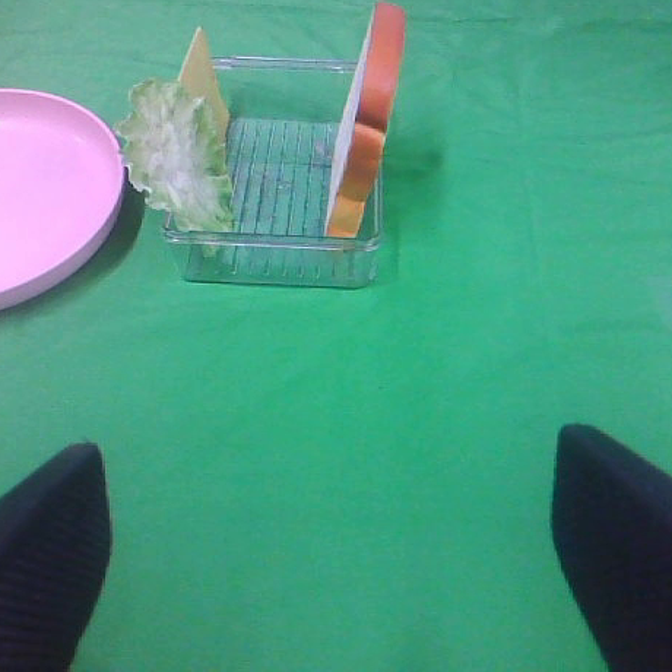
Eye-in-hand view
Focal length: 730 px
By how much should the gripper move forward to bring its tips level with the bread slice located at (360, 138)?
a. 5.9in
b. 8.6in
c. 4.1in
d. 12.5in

d. 12.5in

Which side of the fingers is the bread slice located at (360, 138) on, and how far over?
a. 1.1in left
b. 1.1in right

b. 1.1in right

